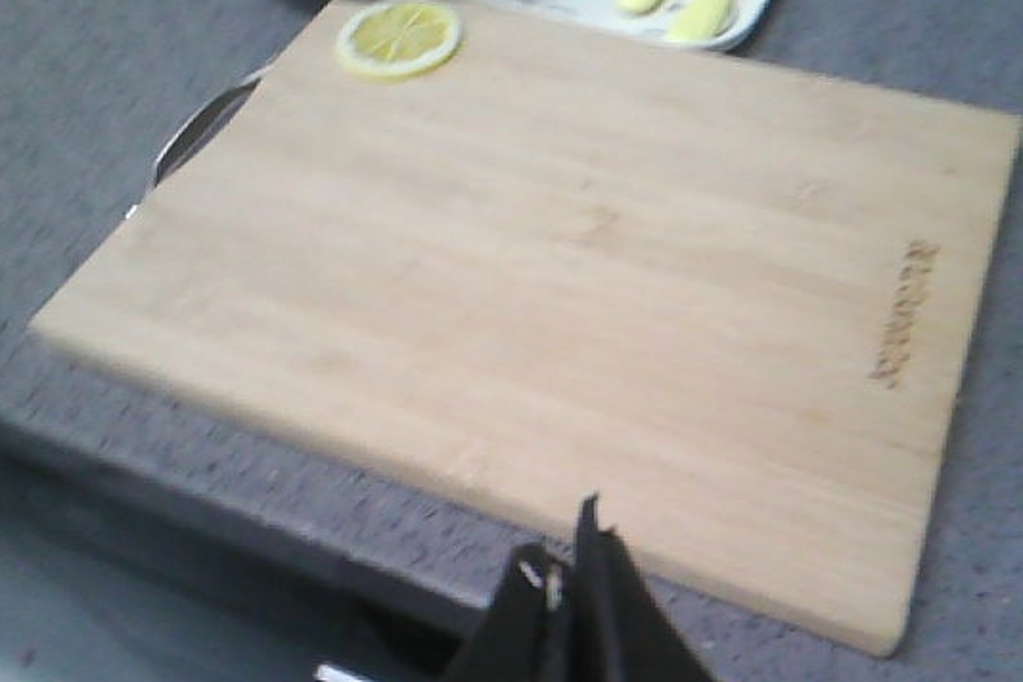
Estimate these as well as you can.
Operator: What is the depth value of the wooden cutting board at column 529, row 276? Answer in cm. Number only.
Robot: 36.2
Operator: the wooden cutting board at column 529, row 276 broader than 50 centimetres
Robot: no
